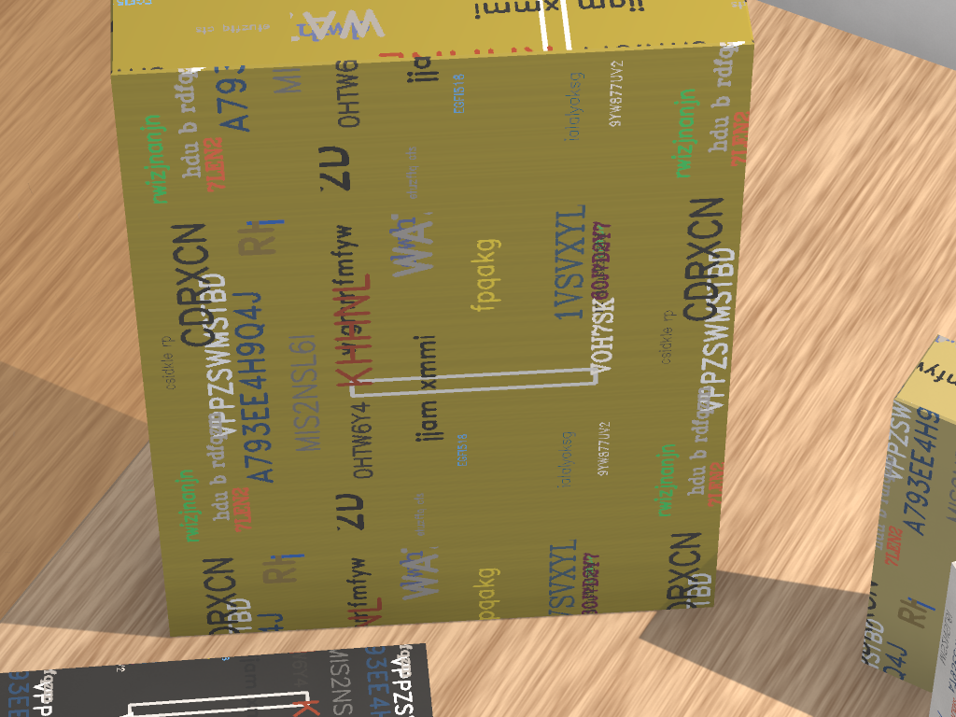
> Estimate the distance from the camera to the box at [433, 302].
around 1.2 meters
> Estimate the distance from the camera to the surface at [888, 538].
around 1.3 meters
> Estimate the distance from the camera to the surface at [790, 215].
around 1.5 meters
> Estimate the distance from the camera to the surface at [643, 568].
around 1.4 meters
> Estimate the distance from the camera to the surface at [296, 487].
around 1.3 meters
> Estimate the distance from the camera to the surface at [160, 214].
around 1.2 meters
